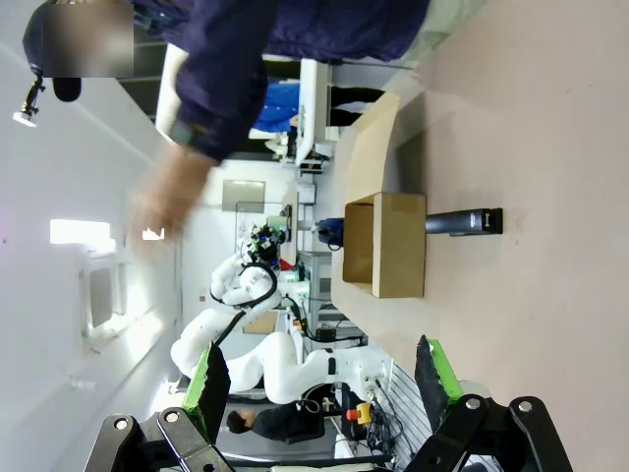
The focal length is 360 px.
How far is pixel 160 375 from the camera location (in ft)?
15.21

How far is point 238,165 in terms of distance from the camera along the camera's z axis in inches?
244.33

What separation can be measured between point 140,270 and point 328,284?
2655mm

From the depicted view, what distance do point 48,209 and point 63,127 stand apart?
0.65 m

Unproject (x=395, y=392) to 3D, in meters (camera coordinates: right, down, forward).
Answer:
(0.248, 0.460, 1.026)

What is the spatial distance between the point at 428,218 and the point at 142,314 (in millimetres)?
4368

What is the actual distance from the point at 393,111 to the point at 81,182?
286.4cm

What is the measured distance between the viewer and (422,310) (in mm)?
621

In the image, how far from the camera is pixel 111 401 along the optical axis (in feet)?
9.34

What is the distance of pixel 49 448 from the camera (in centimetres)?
165.5

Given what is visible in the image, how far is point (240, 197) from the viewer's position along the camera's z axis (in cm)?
620.9

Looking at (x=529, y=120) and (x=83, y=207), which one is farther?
(x=83, y=207)

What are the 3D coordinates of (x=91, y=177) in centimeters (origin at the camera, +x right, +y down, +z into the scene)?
(-198.8, -59.3, 271.7)

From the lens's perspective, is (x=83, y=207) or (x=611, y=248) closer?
(x=611, y=248)

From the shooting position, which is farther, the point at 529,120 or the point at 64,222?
the point at 64,222

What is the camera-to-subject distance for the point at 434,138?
572 mm

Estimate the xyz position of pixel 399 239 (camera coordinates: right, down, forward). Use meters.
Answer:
(0.144, -0.008, 0.600)

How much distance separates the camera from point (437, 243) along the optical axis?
570 millimetres

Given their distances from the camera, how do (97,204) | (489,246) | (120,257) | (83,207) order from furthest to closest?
(120,257)
(97,204)
(83,207)
(489,246)

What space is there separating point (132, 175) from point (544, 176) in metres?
4.19

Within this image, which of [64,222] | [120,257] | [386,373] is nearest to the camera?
[386,373]

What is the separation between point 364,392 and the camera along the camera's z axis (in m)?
1.09

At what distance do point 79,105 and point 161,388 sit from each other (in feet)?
12.96
